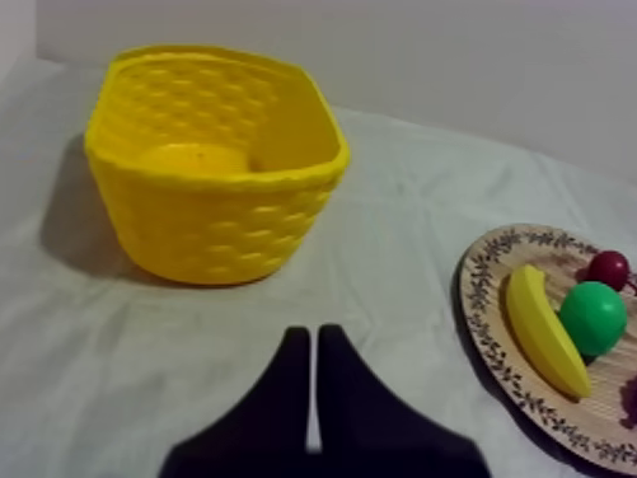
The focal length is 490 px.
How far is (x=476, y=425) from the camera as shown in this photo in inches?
13.05

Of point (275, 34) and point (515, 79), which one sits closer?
point (275, 34)

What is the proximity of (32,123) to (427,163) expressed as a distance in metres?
0.497

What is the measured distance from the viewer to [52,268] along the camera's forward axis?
34.8 centimetres

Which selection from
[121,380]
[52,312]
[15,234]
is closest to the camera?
[121,380]

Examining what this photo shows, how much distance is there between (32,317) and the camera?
0.308 meters

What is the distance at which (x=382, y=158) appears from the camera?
610mm

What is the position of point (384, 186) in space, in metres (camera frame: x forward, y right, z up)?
(0.558, 0.075, 0.060)

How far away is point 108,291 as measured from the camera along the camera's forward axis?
0.348 m

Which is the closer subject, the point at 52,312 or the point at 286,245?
the point at 52,312

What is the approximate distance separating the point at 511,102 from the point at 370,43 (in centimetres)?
24.1

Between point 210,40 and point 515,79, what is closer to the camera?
point 210,40

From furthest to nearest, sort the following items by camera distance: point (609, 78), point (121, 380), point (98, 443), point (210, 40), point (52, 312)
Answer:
point (609, 78)
point (210, 40)
point (52, 312)
point (121, 380)
point (98, 443)

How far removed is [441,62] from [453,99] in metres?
0.063

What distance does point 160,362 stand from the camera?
31.2 cm

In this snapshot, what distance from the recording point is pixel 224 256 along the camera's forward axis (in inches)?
13.78

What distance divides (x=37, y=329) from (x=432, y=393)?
292 millimetres

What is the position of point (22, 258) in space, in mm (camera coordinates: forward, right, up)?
(346, -239, -16)

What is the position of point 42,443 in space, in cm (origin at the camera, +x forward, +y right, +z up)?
(24.3, -16.5, -12.3)

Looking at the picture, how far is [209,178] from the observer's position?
29.3 centimetres

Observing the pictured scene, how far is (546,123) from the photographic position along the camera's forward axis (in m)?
0.725

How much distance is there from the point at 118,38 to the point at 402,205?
0.449m

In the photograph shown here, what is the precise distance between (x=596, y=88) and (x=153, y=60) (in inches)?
26.38
